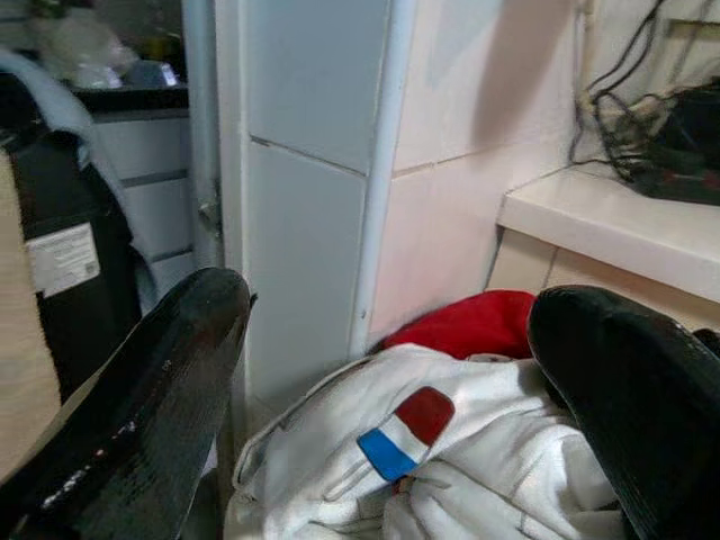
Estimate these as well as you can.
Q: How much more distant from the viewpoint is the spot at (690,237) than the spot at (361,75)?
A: Around 15.1 centimetres
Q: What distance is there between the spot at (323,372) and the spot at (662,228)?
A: Around 35.3 centimetres
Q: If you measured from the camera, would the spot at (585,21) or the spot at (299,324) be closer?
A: The spot at (299,324)
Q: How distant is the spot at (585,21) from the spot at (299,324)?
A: Around 41.2 centimetres
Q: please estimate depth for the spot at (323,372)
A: Around 38.8 centimetres
